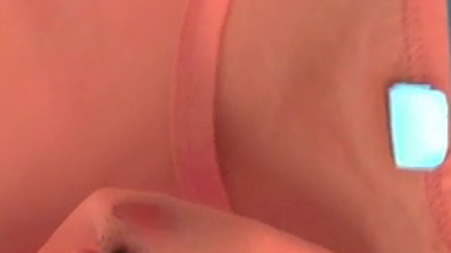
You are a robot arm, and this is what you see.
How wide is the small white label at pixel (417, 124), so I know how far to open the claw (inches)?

0.7 inches.

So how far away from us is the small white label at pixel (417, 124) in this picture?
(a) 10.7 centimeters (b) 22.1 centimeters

b

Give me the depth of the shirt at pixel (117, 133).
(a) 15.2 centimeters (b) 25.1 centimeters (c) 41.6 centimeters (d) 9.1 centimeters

b

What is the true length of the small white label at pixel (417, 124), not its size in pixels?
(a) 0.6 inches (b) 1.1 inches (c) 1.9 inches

b

